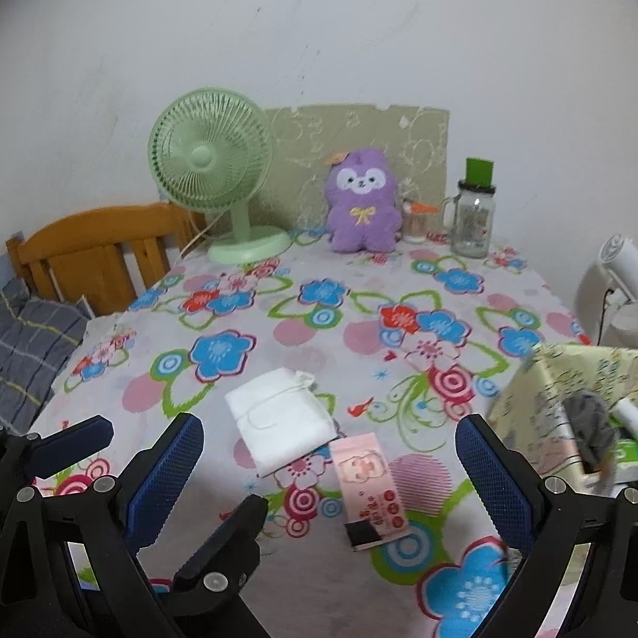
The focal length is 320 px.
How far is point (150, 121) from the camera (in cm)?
55.6
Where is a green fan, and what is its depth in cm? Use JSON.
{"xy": [211, 159], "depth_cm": 41.2}
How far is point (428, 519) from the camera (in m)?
0.192
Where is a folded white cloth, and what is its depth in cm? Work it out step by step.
Pixel: (280, 420)
Opposite edges: (240, 436), (319, 399)
Span in the image = √((319 − 240)² + (436 − 399)²) = 87 px
Actual span ≈ 7.2 cm
Depth = focal length × actual span / span in the image = 320 × 7.2 / 87 = 26.5 cm
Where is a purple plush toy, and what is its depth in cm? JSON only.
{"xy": [364, 206], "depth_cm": 53.9}
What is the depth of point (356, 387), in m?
0.307
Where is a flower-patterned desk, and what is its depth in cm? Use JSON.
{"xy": [280, 336], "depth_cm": 37.8}
